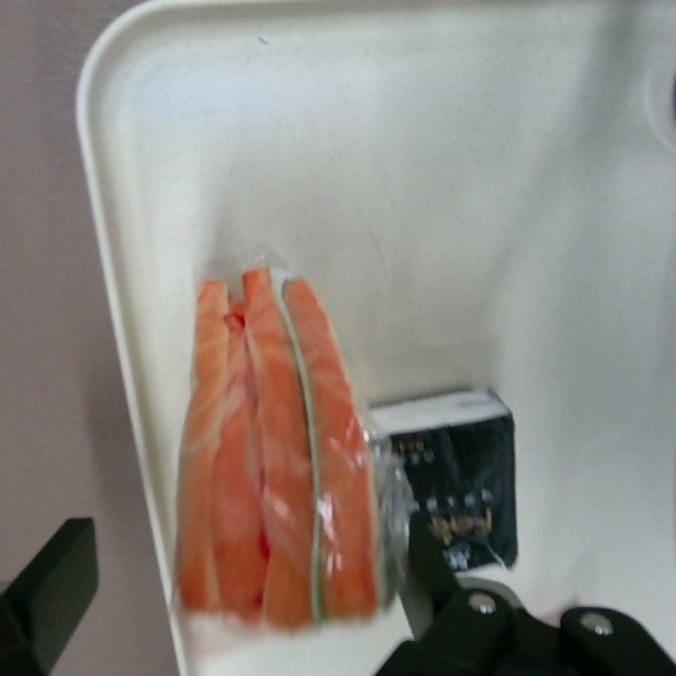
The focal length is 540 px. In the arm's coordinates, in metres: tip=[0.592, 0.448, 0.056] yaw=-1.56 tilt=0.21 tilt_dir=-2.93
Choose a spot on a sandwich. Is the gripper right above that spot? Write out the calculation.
Sandwich: at (276, 451)
Spot straight below the gripper: (251, 525)
Gap right in the image ≈ 0.007 m
Gap up in the image ≈ 0.031 m
Image right, in the arm's axes = (cos(yaw), sin(yaw)) = (cos(-1.56), sin(-1.56)) = (0.011, -1.000)
Image up, in the arm's axes = (-sin(yaw), cos(yaw)) = (1.000, 0.011)
Move = gap right * image right + gap up * image up = 0.007 * (0.011, -1.000) + 0.031 * (1.000, 0.011) = (0.031, -0.007) m
New position = tip + move = (0.592, 0.448) + (0.031, -0.007) = (0.623, 0.441) m
Length of the move = sqrt(0.031^2 + (-0.007)^2) = 0.032 m
Lined up (within 0.02 m)? 0.032 >= 0.02, so no
